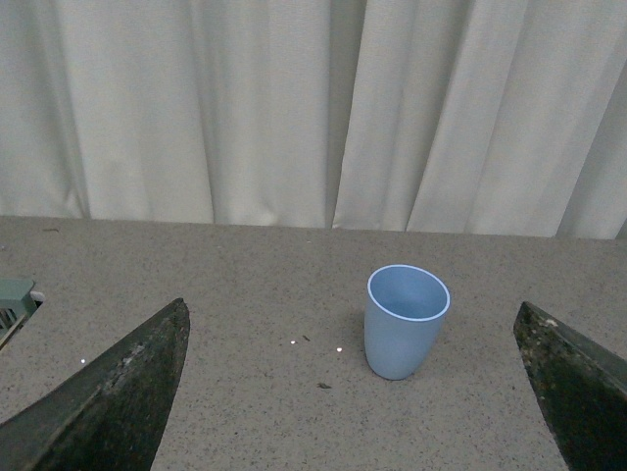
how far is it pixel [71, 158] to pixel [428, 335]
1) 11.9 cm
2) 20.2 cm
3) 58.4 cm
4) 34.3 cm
3)

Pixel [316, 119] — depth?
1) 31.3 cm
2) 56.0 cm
2)

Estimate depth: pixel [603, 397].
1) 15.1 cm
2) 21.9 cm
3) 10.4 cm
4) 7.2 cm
4)

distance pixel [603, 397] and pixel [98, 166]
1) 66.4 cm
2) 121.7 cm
1)

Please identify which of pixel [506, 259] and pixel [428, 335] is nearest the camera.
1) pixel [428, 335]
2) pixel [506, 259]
1)

